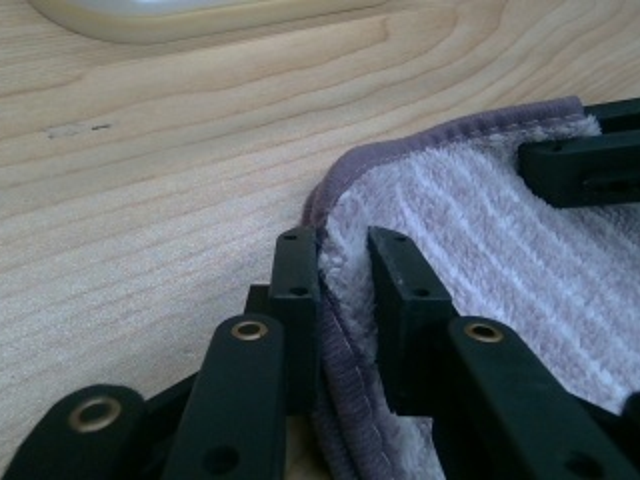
Q1. What's the range from the camera to the spot at pixel (533, 229) (cm)?
A1. 14.2 cm

Q2. What's the camera depth reading for the spot at pixel (285, 273) (cm)?
A2. 8.2 cm

Q3. Who's farther from the camera here, the spot at pixel (53, 373) or the spot at pixel (445, 229)?
A3. The spot at pixel (445, 229)

Q4. Tell me the distance from the camera to the spot at pixel (631, 109). [cm]
A4. 14.7 cm

Q5. Find the distance between the spot at pixel (15, 49) and the camera. [cm]
A5. 12.5 cm

Q6. Looking at this photo, what's the depth of the spot at pixel (381, 315) (cm)?
A6. 8.9 cm

Q7. Between the spot at pixel (533, 229) and the spot at pixel (15, 49), how far is it (cm)?
A7. 17.0 cm

